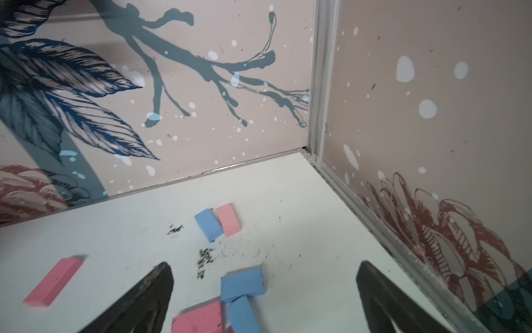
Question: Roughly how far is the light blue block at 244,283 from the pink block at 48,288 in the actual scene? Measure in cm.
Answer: 29.0 centimeters.

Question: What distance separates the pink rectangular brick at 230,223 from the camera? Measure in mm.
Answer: 342 millimeters.

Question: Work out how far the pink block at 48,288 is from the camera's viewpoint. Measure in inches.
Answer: 10.8 inches.

